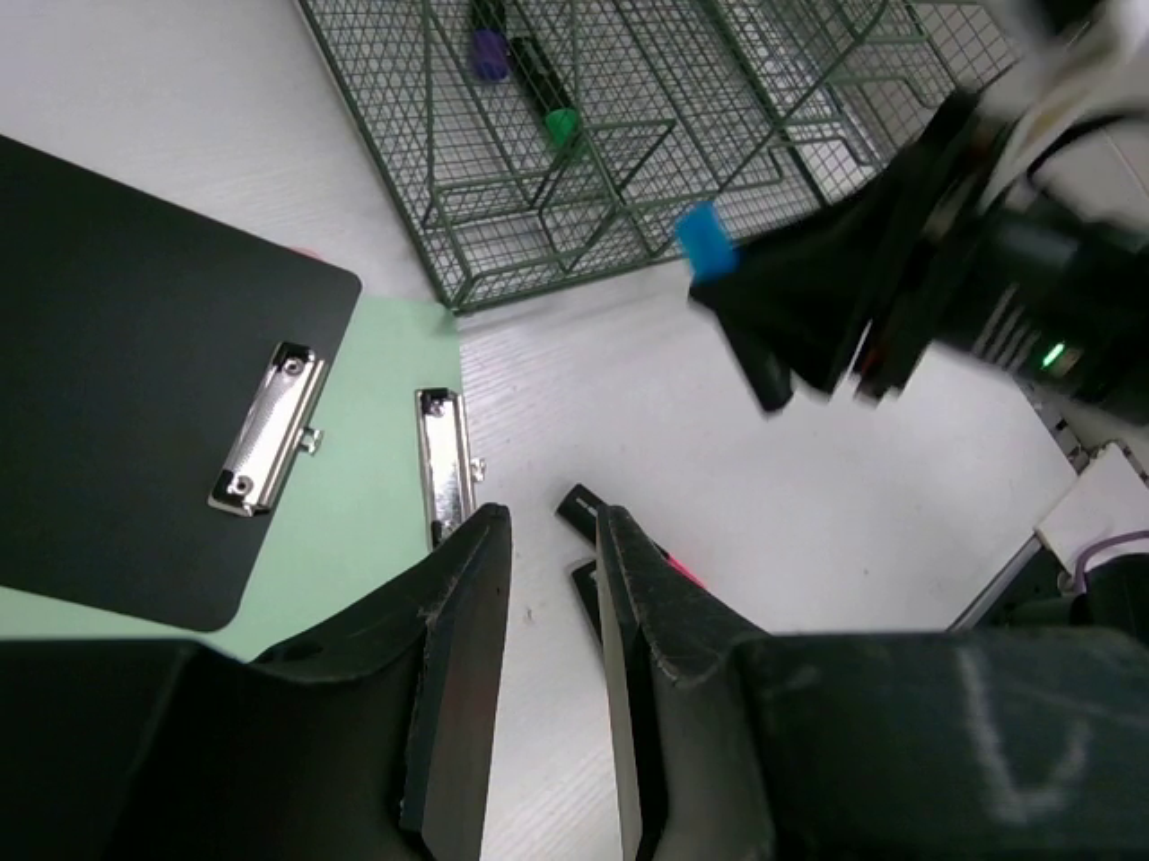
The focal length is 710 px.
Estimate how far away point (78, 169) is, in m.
0.380
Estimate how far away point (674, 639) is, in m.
0.076
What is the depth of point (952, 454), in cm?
60.6
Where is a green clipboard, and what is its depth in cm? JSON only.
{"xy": [349, 528], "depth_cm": 37.6}
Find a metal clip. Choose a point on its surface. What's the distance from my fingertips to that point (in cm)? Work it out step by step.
Where the fingertips would meet: at (551, 517), depth: about 14.9 cm
Metal clip: at (273, 431), depth: about 37.0 cm
Ahead = object depth - fingertip depth = 37.0 - 14.9 = 22.1 cm
Right of the fingertips: about -15.5 cm
Down from the fingertips: about -2.1 cm
Straight-line distance = sqrt(ahead^2 + right^2 + down^2) = sqrt(22.1^2 + (-15.5)^2 + (-2.1)^2) = 27.1 cm
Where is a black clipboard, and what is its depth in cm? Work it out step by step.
Position in the image: (149, 313)
Edge pixels: (34, 593), (182, 210)
Apparent size = sqrt((182 - 34)^2 + (593 - 210)^2) = 411 px
Actual size: about 21.6 cm
Depth = focal length * actual size / apparent size = 710 * 21.6 / 411 = 37.3 cm
